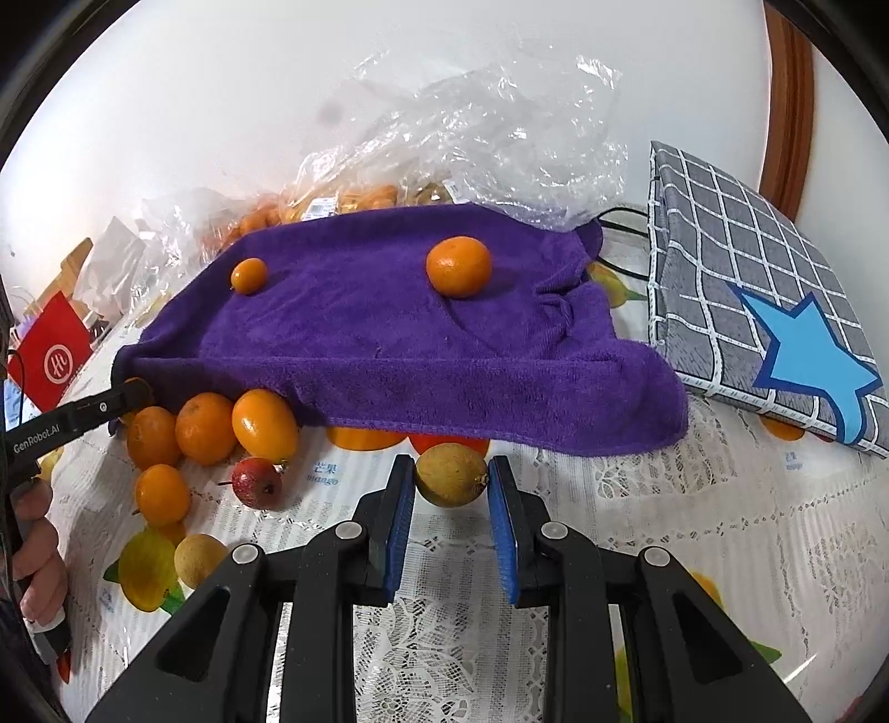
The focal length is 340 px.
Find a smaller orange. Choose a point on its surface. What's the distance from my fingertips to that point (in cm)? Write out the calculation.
Where the fingertips would meet: pixel (453, 472), depth: about 12.9 cm
Smaller orange: pixel (458, 265), depth: about 20.2 cm
Ahead = object depth - fingertip depth = 20.2 - 12.9 = 7.3 cm
Right of the fingertips: about 0.4 cm
Down from the fingertips: about -10.5 cm
Straight-line distance = sqrt(ahead^2 + right^2 + down^2) = sqrt(7.3^2 + 0.4^2 + (-10.5)^2) = 12.8 cm
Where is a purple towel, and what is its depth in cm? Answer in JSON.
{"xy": [347, 330], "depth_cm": 21.1}
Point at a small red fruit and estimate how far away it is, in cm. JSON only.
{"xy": [257, 485], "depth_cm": 12.4}
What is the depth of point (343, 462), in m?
0.150
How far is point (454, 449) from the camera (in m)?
0.115
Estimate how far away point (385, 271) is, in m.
0.261
